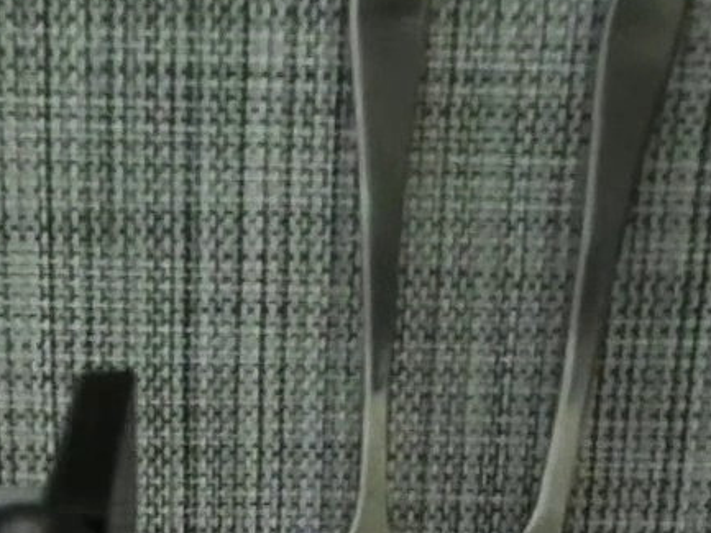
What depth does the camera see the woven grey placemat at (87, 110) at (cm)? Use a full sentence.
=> The woven grey placemat at (87, 110) is at a depth of 21.6 centimetres.
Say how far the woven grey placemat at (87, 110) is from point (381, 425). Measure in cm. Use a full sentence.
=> Point (381, 425) lies at a distance from the woven grey placemat at (87, 110) of about 8.2 centimetres.
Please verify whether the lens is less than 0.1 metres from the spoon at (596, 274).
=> Nope.
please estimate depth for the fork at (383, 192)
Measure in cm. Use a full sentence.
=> The camera is separated from the fork at (383, 192) by 22.2 centimetres.
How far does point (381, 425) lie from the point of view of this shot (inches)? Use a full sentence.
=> Point (381, 425) is at a depth of 9.2 inches.
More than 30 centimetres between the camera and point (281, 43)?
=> Nope.
